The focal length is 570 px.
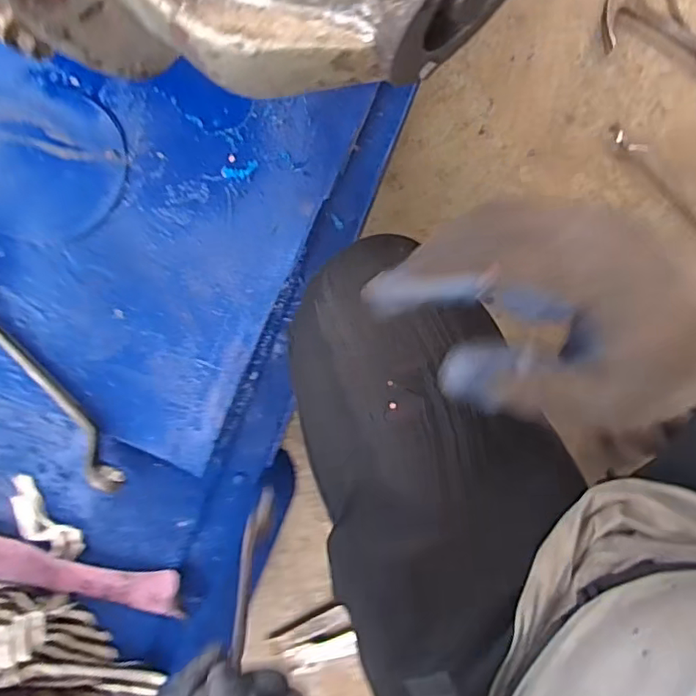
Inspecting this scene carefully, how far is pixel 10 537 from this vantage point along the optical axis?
2.074ft

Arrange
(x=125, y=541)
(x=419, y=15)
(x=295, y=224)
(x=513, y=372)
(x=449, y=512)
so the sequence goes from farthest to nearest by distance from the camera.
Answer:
(x=125, y=541)
(x=295, y=224)
(x=449, y=512)
(x=419, y=15)
(x=513, y=372)

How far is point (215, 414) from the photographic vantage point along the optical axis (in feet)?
1.939

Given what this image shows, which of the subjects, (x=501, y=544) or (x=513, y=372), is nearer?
(x=513, y=372)

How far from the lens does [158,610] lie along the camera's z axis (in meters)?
0.632

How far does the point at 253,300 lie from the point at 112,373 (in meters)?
0.163

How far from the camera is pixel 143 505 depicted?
63.6 cm

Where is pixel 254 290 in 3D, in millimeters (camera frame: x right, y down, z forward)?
(-94, -62, 591)

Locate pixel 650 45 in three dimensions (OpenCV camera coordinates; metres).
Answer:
(0.430, -0.430, 0.748)

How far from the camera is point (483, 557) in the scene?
418 millimetres

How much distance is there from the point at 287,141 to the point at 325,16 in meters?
0.276

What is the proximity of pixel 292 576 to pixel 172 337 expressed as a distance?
44.7 cm

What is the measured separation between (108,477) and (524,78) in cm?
73.3

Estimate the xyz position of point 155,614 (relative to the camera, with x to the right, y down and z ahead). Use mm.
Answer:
(-200, 278, 636)

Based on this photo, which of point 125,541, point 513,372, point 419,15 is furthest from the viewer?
point 125,541

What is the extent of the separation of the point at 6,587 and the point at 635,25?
40.62 inches

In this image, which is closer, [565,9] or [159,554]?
[159,554]

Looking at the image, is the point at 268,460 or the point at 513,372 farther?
the point at 268,460

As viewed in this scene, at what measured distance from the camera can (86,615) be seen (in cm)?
64.3

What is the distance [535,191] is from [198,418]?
0.550 meters

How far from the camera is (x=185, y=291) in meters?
0.607

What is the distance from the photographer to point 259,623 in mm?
857

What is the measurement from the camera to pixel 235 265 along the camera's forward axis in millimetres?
597
